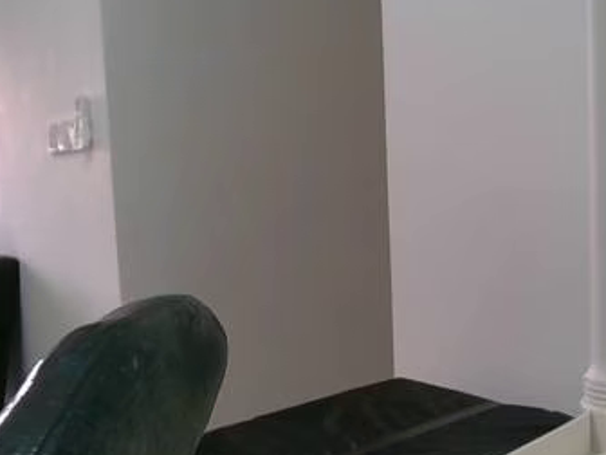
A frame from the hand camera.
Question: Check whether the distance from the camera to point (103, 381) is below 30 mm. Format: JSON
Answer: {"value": false}

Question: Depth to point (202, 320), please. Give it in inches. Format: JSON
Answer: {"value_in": 3.8}

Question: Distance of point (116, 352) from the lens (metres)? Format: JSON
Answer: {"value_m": 0.075}

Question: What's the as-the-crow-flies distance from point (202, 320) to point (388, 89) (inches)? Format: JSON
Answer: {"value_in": 34.3}

